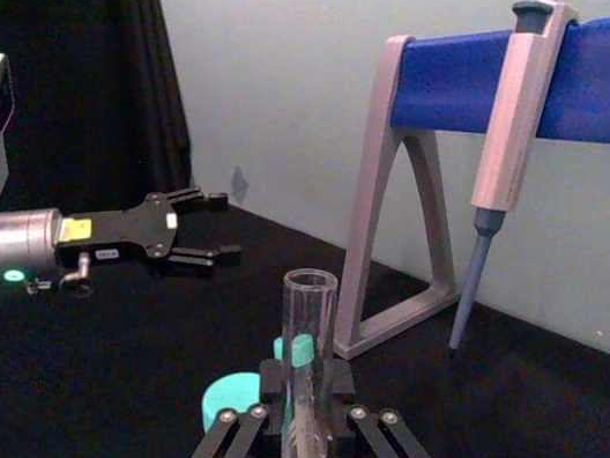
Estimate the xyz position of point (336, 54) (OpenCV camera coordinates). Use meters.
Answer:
(0.040, -0.221, 0.580)

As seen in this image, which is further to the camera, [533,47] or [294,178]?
[294,178]

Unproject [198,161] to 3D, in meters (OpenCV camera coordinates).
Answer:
(-0.233, -0.147, 0.980)

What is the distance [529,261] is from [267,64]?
46.8cm

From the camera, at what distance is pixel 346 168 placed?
0.626 m

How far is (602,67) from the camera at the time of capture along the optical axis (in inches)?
10.06

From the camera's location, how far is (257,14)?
2.224 feet

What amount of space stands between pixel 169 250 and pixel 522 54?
280 millimetres

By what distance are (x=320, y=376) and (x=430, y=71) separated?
27.9 centimetres

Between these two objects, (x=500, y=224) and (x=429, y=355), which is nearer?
(x=500, y=224)

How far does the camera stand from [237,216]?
0.835m

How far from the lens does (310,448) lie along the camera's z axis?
0.454ft

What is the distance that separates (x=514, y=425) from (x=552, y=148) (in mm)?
231

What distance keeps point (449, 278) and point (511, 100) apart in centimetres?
26.1

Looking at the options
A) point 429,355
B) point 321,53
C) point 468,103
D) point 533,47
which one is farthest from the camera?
point 321,53

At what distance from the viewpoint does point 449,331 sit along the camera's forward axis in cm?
45.1

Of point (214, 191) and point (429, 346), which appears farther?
point (214, 191)

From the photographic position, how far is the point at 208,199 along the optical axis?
43.1 centimetres

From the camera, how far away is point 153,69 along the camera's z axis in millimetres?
916

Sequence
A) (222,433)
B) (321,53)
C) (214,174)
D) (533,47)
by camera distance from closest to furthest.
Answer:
(222,433) < (533,47) < (321,53) < (214,174)

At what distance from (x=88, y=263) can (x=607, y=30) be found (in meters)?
0.381

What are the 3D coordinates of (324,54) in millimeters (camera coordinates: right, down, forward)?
(24, -228, 596)

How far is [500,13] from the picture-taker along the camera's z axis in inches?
16.05
